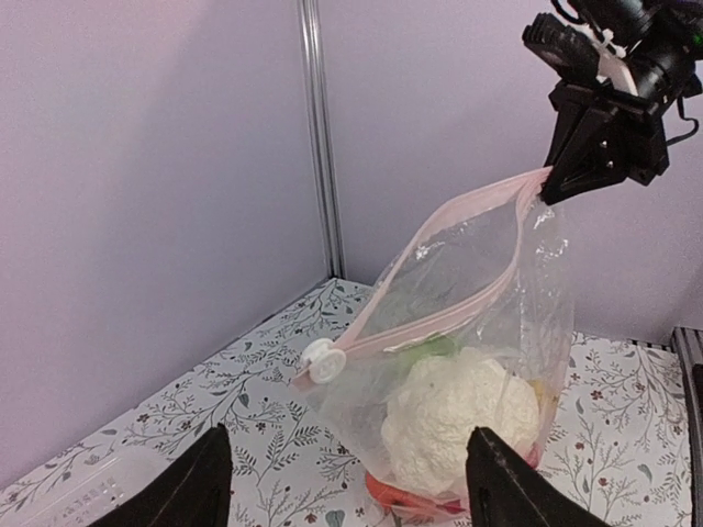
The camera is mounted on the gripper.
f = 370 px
What distance separates the spot at pixel 522,211 from the camera (m)? Just the number. Answer: 0.228
The spot at pixel 327,238 to the spot at pixel 614,182, how far (m)? Just the number. Answer: 0.647
whats closer to the camera the spot at pixel 327,238 or the spot at pixel 614,182 Answer: spot at pixel 614,182
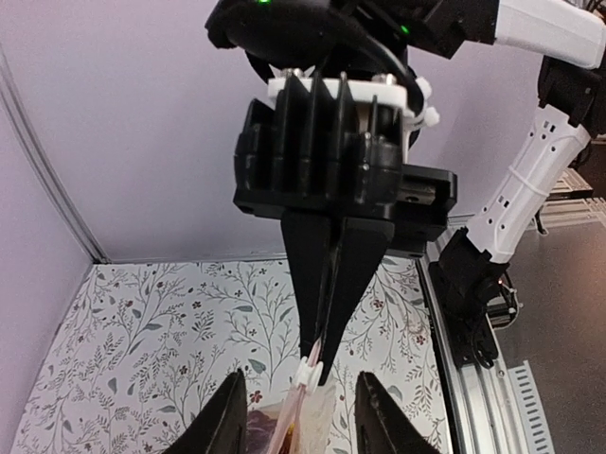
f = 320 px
What distance separates the spot at pixel 115,113 from the camera (m)? Just the number. Answer: 0.479
The spot at pixel 223,281 to the spot at pixel 531,344, how far (m)? Just the number. Answer: 0.538
whats closer to the camera the spot at pixel 223,281 or the spot at pixel 531,344 Answer: spot at pixel 531,344
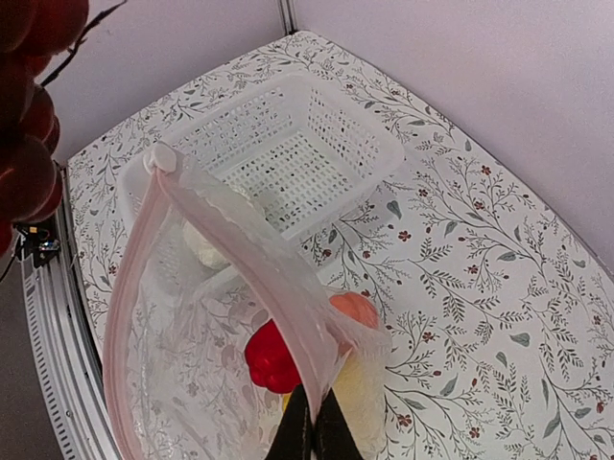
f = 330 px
What distance separates the spot at pixel 559,80 from the camera (m)? Just the number. Answer: 0.314
The spot at pixel 379,37 to the spot at pixel 441,318, how far (m)? Just the number. Answer: 0.536
whats closer to the camera the spot at pixel 554,57 or the spot at pixel 434,201 Answer: spot at pixel 554,57
